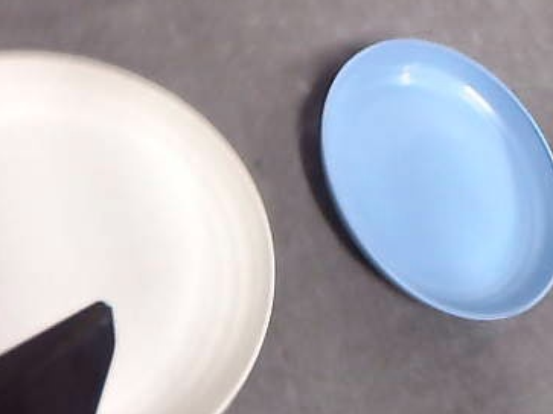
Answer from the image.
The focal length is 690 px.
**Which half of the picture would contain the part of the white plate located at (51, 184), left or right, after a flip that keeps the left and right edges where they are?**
Left

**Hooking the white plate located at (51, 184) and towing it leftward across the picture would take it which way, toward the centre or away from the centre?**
Away from the centre

